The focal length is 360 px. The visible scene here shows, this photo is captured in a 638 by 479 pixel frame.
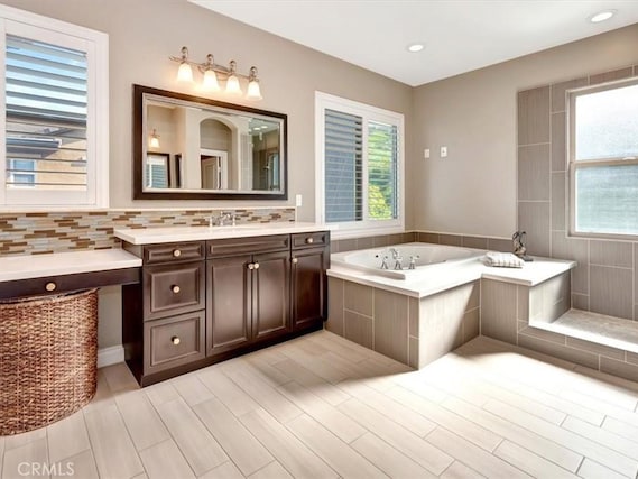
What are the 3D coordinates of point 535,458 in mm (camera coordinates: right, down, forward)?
(916, 929, 1564)

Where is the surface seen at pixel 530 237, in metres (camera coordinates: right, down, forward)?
(2.07, -0.02, 3.61)

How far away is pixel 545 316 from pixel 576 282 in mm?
723

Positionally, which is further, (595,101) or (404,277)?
(595,101)

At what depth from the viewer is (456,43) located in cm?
328

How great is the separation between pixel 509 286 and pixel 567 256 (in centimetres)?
104

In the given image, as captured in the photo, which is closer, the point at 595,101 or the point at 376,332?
the point at 376,332

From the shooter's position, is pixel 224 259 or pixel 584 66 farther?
pixel 584 66

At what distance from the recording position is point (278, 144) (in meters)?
3.12

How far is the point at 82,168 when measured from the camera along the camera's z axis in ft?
6.99

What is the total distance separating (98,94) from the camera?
84.9 inches

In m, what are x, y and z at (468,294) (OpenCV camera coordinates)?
(1.15, 0.43, 2.83)

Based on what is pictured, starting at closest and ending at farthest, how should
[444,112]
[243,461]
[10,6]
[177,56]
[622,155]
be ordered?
[243,461]
[10,6]
[177,56]
[622,155]
[444,112]

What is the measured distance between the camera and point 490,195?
12.7ft

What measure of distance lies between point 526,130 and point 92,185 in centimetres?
376

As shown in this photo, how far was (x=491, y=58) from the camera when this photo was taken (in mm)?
3630

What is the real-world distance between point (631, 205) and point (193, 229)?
3511 millimetres

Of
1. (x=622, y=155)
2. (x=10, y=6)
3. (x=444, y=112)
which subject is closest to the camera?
(x=10, y=6)

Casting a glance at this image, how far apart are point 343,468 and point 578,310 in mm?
2927

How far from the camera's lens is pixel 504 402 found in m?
2.00

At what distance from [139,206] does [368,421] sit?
6.33 feet

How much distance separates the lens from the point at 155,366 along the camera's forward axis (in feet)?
6.77

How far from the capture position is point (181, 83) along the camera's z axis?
99.4 inches
